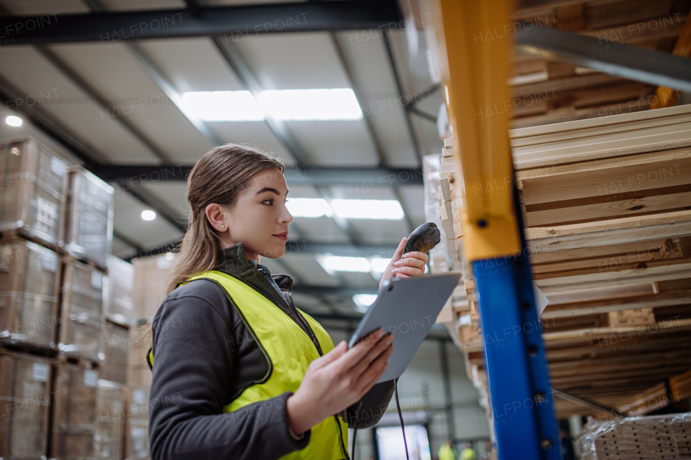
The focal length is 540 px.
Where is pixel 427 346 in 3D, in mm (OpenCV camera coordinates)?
(3693, 5231, 24031)

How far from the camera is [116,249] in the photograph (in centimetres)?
1422

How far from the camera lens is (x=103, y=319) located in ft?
20.4

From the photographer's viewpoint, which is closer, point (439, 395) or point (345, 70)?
point (345, 70)

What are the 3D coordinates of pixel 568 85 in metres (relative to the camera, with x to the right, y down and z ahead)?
(1.30, -0.84, 3.13)

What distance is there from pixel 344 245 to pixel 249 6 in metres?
7.73

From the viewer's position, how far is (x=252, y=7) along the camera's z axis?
22.0 ft

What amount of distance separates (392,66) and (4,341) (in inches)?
227

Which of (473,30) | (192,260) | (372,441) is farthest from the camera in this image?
(372,441)

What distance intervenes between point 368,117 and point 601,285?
669cm

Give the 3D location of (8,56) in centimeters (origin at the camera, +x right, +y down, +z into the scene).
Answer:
(-484, -250, 770)

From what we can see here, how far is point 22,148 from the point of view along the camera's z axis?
5.07 meters

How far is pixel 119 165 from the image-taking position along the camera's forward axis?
10680mm

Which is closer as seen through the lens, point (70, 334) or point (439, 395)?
point (70, 334)

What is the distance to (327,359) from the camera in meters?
1.24

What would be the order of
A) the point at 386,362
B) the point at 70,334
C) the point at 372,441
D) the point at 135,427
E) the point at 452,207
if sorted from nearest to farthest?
the point at 386,362 → the point at 452,207 → the point at 70,334 → the point at 135,427 → the point at 372,441

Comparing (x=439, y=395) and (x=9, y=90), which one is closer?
(x=9, y=90)

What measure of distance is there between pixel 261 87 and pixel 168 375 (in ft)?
24.0

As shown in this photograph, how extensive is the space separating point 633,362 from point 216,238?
3.64 meters

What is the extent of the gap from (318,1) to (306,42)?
2.34ft

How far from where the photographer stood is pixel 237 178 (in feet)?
6.06

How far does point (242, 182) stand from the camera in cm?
185

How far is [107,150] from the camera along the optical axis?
10.3 meters
